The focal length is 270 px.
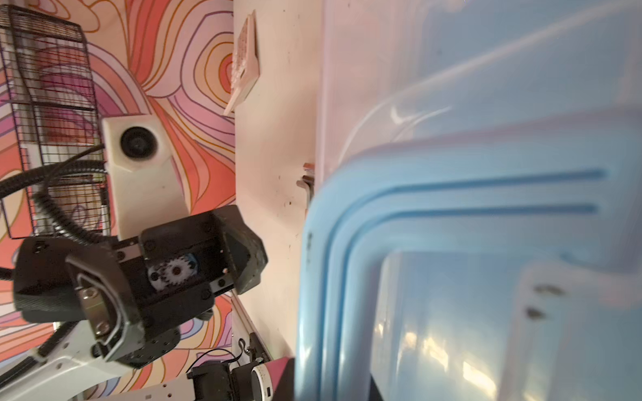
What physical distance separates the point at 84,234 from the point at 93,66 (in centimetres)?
56.4

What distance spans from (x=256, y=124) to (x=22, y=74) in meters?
0.42

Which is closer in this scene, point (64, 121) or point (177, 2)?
point (64, 121)

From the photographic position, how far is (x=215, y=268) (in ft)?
0.74

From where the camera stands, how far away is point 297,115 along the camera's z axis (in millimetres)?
393

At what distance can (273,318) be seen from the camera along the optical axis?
0.50 m

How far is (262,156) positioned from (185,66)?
0.34 metres

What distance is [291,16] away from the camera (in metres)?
0.40

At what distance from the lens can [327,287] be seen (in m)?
0.06

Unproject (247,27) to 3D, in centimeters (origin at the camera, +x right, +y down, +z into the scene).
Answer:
(-13.1, -28.9, 50.9)

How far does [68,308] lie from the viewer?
220 mm

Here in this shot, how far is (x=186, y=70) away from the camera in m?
0.67

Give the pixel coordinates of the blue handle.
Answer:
[340, 269]

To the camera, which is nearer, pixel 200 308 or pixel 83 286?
pixel 83 286

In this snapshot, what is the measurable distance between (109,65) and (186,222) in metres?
0.59

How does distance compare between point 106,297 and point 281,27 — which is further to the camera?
point 281,27

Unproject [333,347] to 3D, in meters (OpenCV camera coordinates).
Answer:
(0.003, 0.032, 0.061)

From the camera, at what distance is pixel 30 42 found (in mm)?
509
